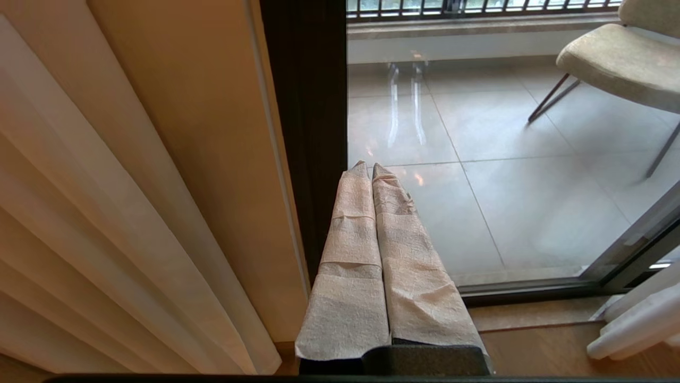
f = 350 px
> Range to pixel (79, 29)? Reply in plain English.
Its depth is about 29.7 centimeters.
> Please compute the straight-line distance between pixel (79, 29) and pixel (195, 89). Reply in plain English.
Just about 11.7 centimeters.
> Pixel (649, 43) vs pixel (212, 356), which is nearer the lens? Reply in plain English.
I'd say pixel (212, 356).
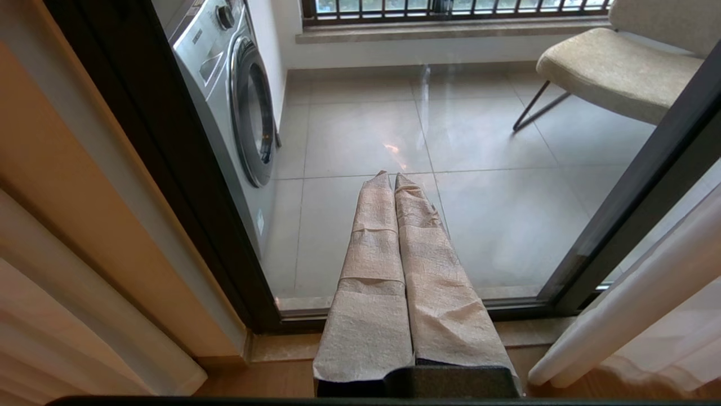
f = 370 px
> Range to pixel (189, 309)? Reply in plain English.
Its depth is about 82.6 centimeters.
> Please compute the straight-line distance between pixel (567, 282) and pixel (315, 284). Reply in plain English.
Just about 78.0 centimeters.
> Pixel (266, 102) vs pixel (27, 103), which is nearer the lens? Reply in plain English.
I'd say pixel (27, 103).
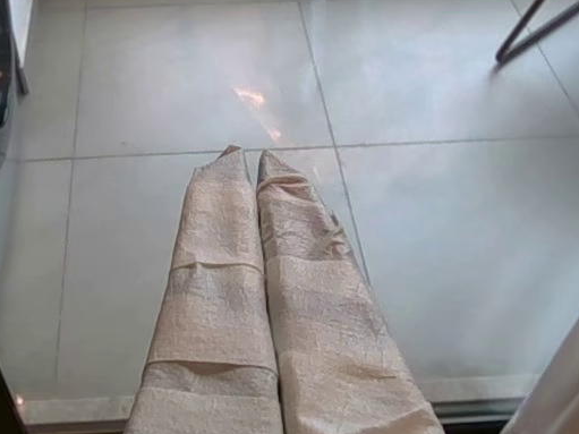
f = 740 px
> Range to pixel (280, 78)? Reply in plain English.
Its depth is about 173.2 centimeters.
> Please compute the straight-line distance between pixel (98, 326) and pixel (125, 99). Reply in plain English.
Just about 58.3 centimeters.
> Pixel (457, 345) vs pixel (161, 27), which is nearer the lens? Reply in plain English.
I'd say pixel (457, 345).
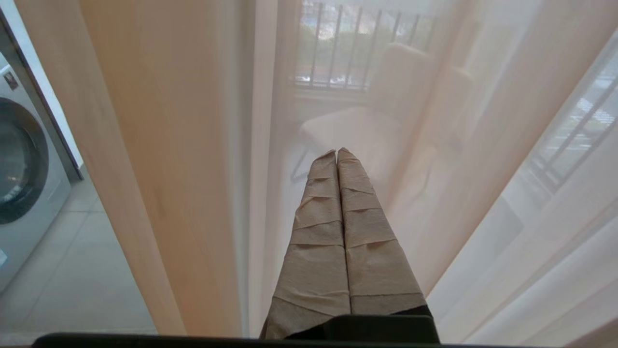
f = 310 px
> Range to pixel (17, 216)? Reply in plain English.
Its depth is about 117.8 centimeters.
> Please compute the straight-line distance between pixel (23, 285) and pixel (52, 252). Reply in plain English.
Just about 14.9 centimeters.
> Pixel (59, 218) vs pixel (23, 285), which is nearer the lens? Reply in plain English.
I'd say pixel (23, 285).
